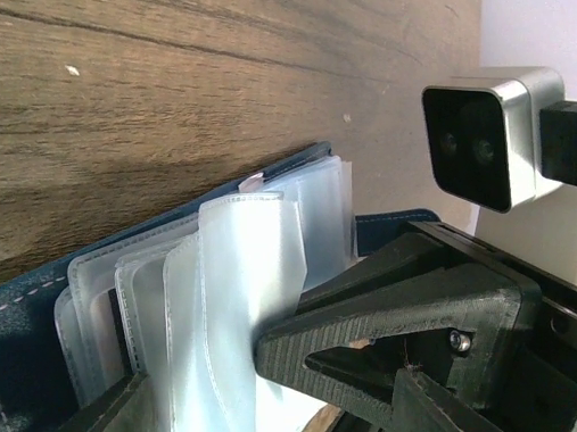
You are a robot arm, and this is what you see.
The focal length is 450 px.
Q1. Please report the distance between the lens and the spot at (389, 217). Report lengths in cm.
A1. 20.5 centimeters

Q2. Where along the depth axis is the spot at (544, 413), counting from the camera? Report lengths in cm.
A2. 13.4 centimeters

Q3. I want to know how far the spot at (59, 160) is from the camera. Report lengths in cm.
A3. 9.0 centimeters

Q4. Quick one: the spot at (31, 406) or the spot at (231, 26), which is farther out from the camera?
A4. The spot at (231, 26)

